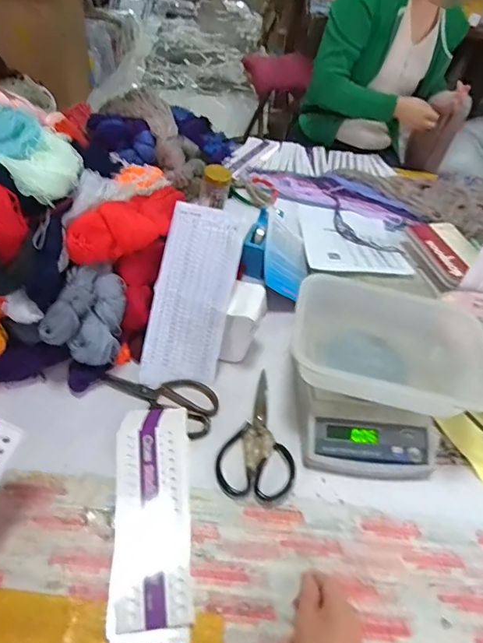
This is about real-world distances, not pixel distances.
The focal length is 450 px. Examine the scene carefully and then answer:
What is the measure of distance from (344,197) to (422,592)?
0.906 metres

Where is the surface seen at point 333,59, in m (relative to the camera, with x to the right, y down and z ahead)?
(0.254, -0.728, 1.278)

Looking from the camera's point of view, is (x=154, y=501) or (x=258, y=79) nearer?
(x=154, y=501)

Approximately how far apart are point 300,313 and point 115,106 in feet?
2.864

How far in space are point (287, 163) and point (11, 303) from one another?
3.025ft

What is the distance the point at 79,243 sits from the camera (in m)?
0.658

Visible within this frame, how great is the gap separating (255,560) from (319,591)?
8.4 centimetres

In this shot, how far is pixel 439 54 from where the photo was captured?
1.363 meters

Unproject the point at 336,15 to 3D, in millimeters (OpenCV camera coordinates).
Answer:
(256, -834, 1257)

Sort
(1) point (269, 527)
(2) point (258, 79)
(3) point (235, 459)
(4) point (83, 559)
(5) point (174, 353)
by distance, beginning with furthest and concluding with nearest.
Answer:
(2) point (258, 79) > (5) point (174, 353) > (3) point (235, 459) > (1) point (269, 527) > (4) point (83, 559)

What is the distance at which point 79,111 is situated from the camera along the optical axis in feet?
4.040

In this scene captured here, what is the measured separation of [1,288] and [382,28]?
1221mm

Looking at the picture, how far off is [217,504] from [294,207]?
79.3 centimetres

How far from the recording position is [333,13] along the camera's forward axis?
1268mm

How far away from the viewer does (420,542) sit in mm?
611

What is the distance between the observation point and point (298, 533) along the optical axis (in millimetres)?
594

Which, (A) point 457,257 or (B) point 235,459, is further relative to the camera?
(A) point 457,257

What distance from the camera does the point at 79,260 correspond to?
2.184 feet

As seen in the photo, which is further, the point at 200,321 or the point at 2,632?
the point at 200,321

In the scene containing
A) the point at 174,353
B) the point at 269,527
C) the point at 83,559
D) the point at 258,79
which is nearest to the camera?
the point at 83,559

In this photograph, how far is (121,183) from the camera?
2.514ft

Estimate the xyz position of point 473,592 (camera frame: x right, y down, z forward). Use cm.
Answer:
(28.9, 34.0, 57.8)

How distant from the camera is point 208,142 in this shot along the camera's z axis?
49.84 inches
